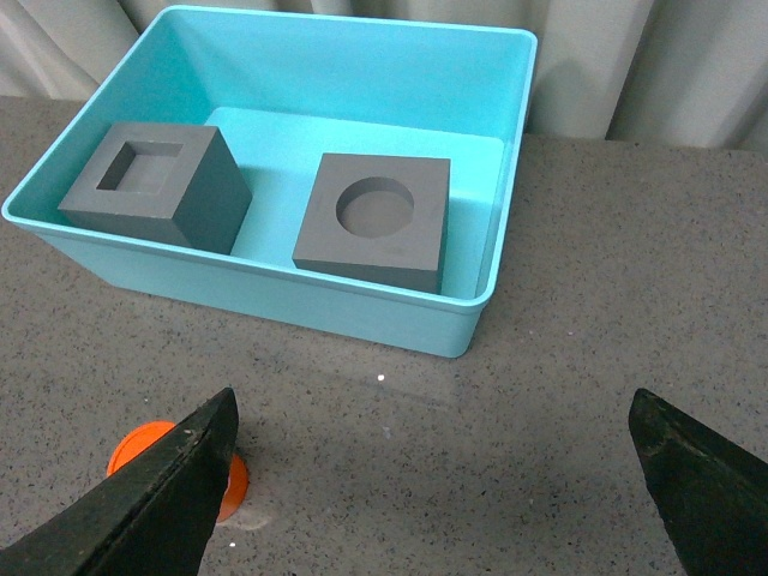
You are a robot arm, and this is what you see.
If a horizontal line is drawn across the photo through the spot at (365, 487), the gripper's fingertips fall above it.
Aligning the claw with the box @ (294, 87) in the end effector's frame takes 3.7 inches left and 0.6 inches up.
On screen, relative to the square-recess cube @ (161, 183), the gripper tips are lower.
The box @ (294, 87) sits 17.6 inches from the camera.
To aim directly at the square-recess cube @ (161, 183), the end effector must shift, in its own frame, down.
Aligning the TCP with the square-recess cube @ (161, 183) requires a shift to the left.
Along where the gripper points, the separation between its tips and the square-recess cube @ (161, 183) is 10.6 inches.
